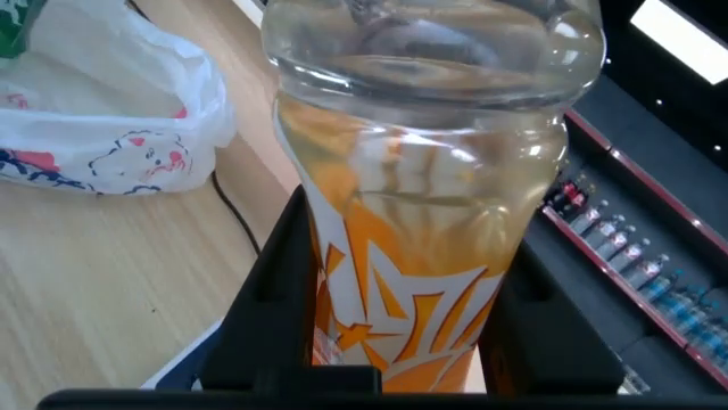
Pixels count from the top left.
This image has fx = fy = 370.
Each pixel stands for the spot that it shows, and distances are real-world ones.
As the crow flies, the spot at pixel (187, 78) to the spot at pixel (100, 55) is 7.9 centimetres.
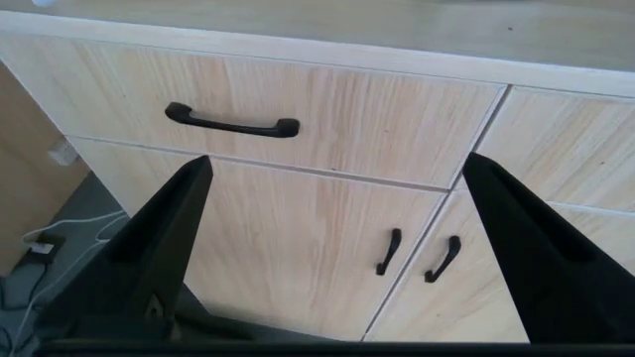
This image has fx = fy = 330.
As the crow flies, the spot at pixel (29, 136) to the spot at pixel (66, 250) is 40.5 centimetres.
